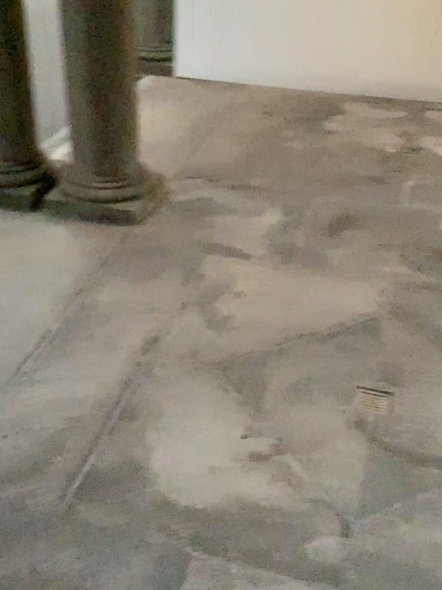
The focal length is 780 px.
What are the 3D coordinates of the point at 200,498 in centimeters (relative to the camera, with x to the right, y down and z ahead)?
(-7, 72, 279)

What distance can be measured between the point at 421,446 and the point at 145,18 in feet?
8.83

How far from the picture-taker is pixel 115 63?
14.1ft

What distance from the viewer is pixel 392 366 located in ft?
11.5

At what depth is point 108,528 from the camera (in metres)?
2.66

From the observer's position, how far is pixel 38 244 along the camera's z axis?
14.2ft

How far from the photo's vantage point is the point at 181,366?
136 inches

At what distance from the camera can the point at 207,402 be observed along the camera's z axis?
128 inches

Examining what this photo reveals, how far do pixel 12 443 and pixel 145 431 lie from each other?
1.68 feet

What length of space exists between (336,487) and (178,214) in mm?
2282

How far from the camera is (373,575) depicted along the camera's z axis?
2535mm

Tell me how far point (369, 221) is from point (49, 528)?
2.82 metres

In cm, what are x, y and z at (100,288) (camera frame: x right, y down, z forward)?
(-61, -3, 397)

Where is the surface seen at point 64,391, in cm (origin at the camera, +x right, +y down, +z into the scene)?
(-66, 40, 326)

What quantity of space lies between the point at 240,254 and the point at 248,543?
1.98m

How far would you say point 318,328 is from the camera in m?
3.72

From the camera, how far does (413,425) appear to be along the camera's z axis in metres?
3.17
